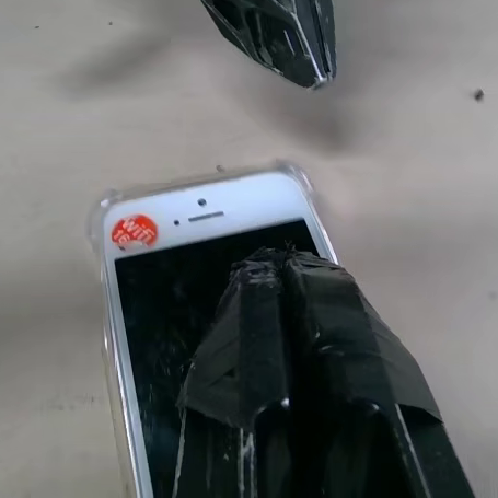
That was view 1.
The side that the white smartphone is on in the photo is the left.
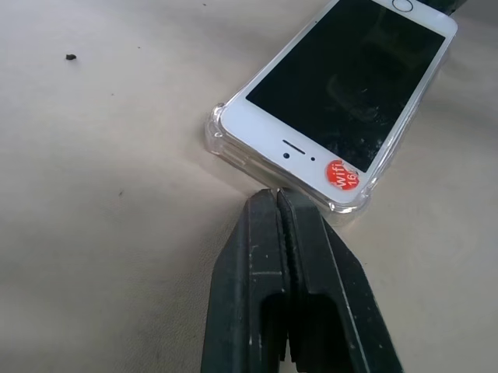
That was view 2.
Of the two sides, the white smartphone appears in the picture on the right.
